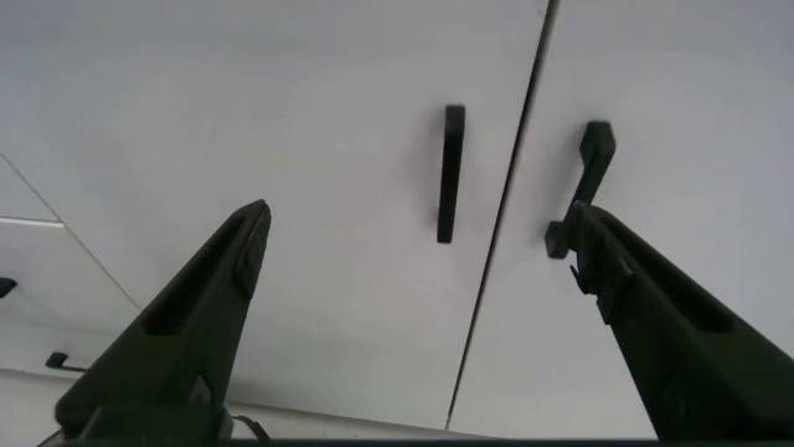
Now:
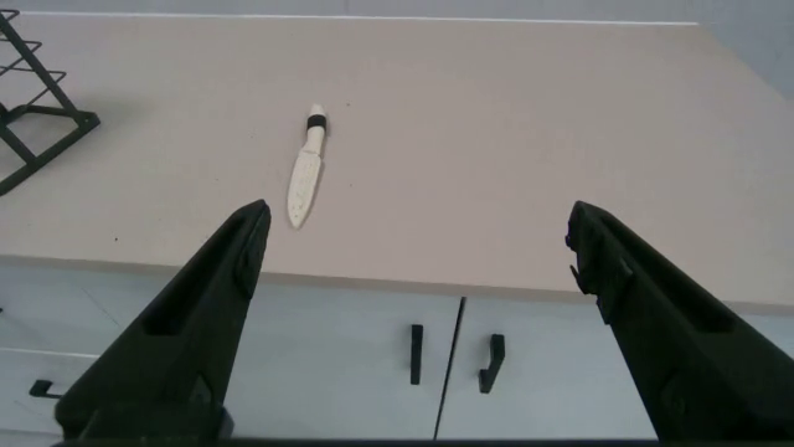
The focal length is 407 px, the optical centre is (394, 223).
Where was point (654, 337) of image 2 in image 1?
on the gripper
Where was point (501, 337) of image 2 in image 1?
[606, 124]
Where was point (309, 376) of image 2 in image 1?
[278, 242]
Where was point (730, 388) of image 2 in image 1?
on the gripper
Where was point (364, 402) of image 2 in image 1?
[362, 298]
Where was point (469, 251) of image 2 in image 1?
out of view
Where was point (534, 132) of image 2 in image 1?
out of view
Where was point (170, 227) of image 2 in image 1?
out of view
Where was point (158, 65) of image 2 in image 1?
out of view
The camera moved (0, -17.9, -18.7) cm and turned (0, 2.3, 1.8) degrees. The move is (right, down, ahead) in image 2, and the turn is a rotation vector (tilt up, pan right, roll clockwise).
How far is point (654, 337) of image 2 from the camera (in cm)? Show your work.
Match in image 1: it moves with the camera, so can't triangulate
Estimated depth: about 8.2 cm
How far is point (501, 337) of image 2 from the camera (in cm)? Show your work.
Match in image 1: (606, 124)
Lens distortion: small
Corrected for the turn = (606, 124) rotated by (0, -2.3, -1.8) degrees = (583, 120)
Shift in y = 120 - 337 = -217 px
Pixels from centre = 120 - 223 = -103 px
Depth = (focal length * move down - pixels from centre * move ahead) / shift = (407 * (-17.9) - (-103) * (-18.7)) / (-217) = (-7285.3 - 1926.1) / (-217) = -9211.4 / (-217) = 42.4 cm
